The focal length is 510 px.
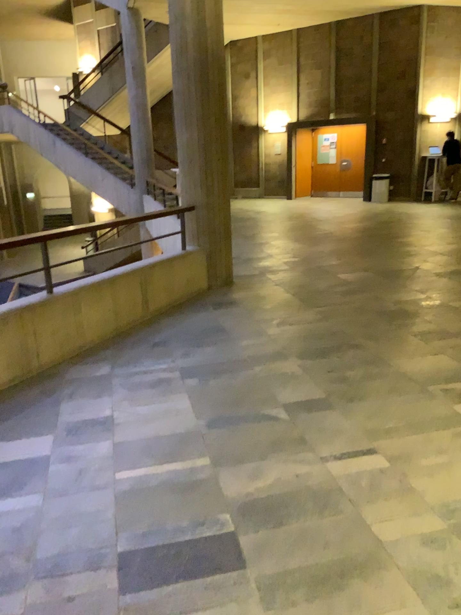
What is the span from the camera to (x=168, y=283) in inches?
194

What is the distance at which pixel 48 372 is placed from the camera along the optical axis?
356 cm

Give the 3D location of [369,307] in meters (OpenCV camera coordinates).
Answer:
(1.28, 0.06, 4.66)

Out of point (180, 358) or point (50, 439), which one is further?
point (180, 358)

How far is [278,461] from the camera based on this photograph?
2424mm

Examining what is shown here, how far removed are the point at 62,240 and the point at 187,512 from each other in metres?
2.35

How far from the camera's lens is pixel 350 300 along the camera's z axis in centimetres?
488

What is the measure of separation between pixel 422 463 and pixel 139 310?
9.38 ft

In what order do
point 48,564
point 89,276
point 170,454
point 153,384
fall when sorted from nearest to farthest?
point 48,564, point 170,454, point 153,384, point 89,276

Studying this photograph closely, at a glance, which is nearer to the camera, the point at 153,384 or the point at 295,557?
the point at 295,557

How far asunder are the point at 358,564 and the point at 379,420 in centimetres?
104

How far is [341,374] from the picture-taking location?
3.34m

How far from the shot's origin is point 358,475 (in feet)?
7.52

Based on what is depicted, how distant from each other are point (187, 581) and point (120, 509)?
0.50 metres

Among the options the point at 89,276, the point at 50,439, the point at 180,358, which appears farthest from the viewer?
the point at 89,276

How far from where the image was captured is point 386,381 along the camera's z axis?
321 centimetres

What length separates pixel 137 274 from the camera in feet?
14.8

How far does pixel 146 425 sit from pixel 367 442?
1.17 metres

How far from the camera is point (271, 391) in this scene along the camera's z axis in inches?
124

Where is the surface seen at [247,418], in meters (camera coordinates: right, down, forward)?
(0.10, 0.65, 2.84)

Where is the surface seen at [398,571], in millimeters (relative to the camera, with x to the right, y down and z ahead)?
(586, 939, 1771)

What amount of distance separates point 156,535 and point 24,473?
0.82 meters
